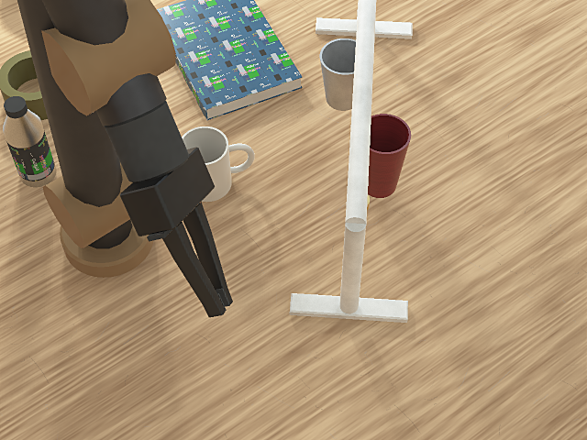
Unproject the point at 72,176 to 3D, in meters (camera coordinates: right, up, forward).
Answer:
(-0.275, 0.054, 1.269)

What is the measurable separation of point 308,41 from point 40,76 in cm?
66.3

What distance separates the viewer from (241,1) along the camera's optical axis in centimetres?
170.5

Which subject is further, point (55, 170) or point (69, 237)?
point (55, 170)

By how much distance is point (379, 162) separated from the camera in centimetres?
137.6

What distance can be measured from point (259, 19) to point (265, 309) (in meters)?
0.538

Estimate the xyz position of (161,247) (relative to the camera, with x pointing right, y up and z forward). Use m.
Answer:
(-0.188, -0.040, 1.452)

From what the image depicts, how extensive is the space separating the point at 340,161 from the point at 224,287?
433mm

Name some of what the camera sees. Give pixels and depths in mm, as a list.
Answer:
- bottle [27, 144]: 1435 mm
- book [228, 54]: 1635 mm

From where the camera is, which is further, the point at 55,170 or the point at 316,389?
the point at 55,170

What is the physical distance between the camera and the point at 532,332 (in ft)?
4.498

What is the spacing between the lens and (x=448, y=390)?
4.337 feet

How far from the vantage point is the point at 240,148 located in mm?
1462

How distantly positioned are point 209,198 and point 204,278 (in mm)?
369

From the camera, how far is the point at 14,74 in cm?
160.3

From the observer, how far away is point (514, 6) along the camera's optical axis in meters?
1.732

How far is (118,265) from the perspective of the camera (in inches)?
55.18

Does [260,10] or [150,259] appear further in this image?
[260,10]
